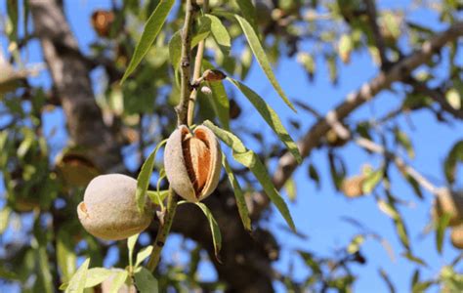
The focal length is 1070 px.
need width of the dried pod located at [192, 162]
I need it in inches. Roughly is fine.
1
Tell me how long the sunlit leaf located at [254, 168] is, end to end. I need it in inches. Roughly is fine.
3
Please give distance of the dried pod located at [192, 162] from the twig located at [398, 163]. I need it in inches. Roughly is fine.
21
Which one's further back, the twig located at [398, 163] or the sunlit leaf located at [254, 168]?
twig
